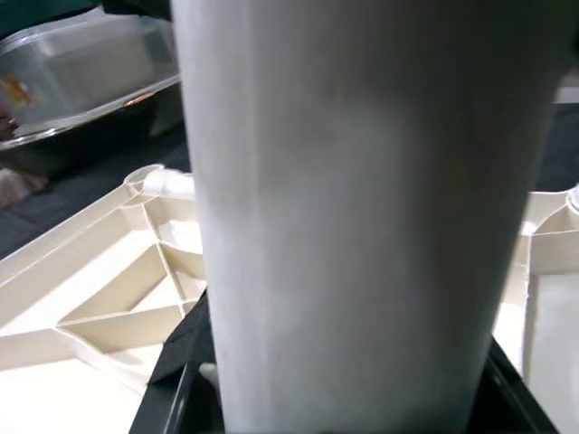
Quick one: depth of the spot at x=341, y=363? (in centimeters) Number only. 5.7
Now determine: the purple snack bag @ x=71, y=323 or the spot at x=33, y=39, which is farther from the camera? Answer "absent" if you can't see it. absent
